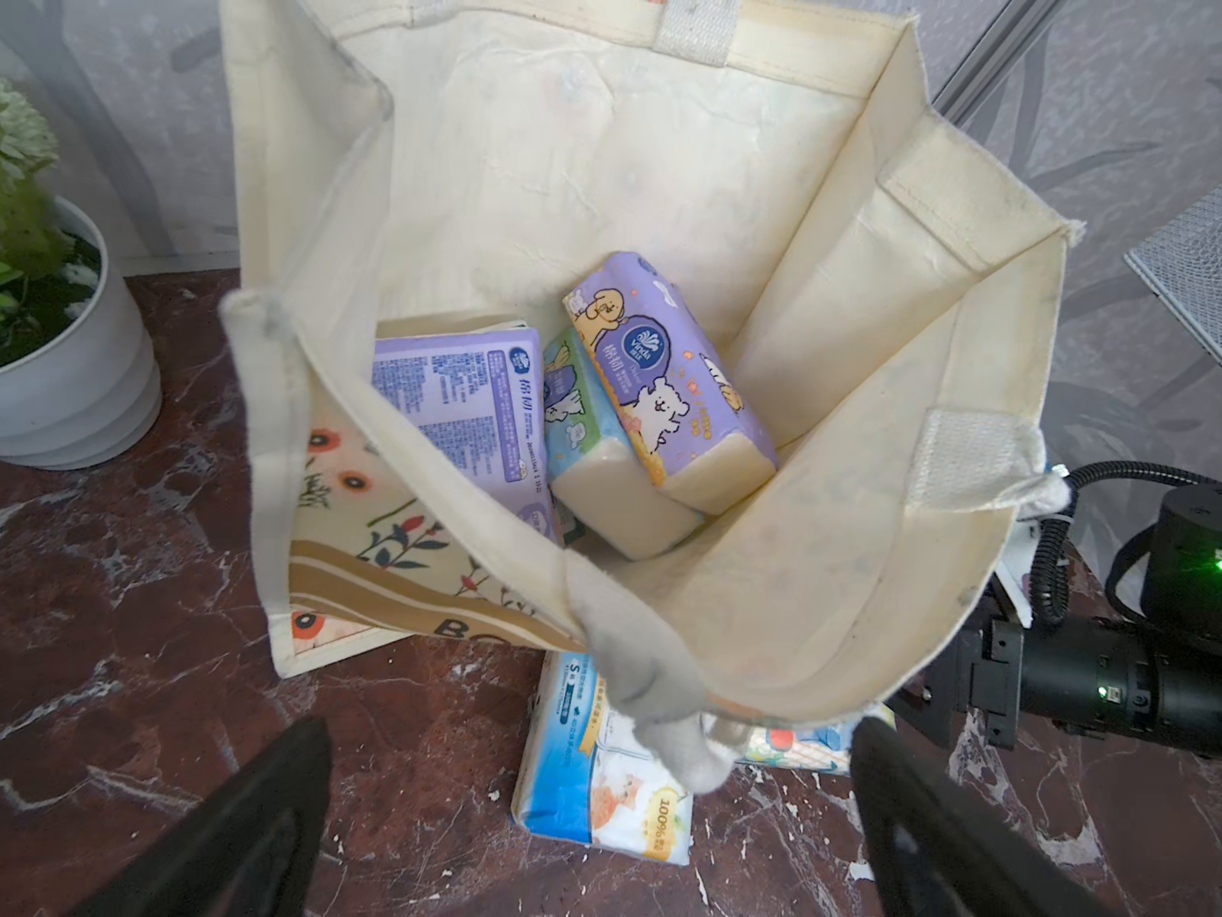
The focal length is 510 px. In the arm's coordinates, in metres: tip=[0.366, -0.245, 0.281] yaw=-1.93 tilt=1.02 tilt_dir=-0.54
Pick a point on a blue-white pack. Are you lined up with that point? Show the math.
Blue-white pack: pixel (595, 787)
Spot straight below the gripper: (476, 766)
Error right in the image ≈ 0.056 m
Error up in the image ≈ -0.010 m
Image right, in the arm's axes = (cos(yaw), sin(yaw)) = (cos(-1.93), sin(-1.93)) = (-0.352, -0.936)
Image up, in the arm's axes = (-sin(yaw), cos(yaw)) = (0.936, -0.352)
Move = error right × image right + error up × image up = 0.056 × (-0.352, -0.936) + (-0.010) × (0.936, -0.352) = (-0.029, -0.049) m
Goal = tip + move = (0.366, -0.245) + (-0.029, -0.049) = (0.337, -0.294) m
Length of the move = √((-0.029)² + (-0.049)²) = 0.057 m
Lined up (within 0.02 m)? 0.057 ≥ 0.02, so no
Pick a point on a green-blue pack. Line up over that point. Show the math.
Green-blue pack: pixel (579, 429)
Spot straight below the gripper: (476, 766)
Error right in the image ≈ 0.030 m
Error up in the image ≈ 0.154 m
Image right, in the arm's axes = (cos(yaw), sin(yaw)) = (cos(-1.93), sin(-1.93)) = (-0.352, -0.936)
Image up, in the arm's axes = (-sin(yaw), cos(yaw)) = (0.936, -0.352)
Move = error right × image right + error up × image up = 0.030 × (-0.352, -0.936) + 0.154 × (0.936, -0.352) = (0.134, -0.082) m
Goal = tip + move = (0.366, -0.245) + (0.134, -0.082) = (0.500, -0.327) m
Length of the move = √(0.134² + (-0.082)²) = 0.157 m
Lined up already (within 0.02 m)? 0.157 ≥ 0.02, so no
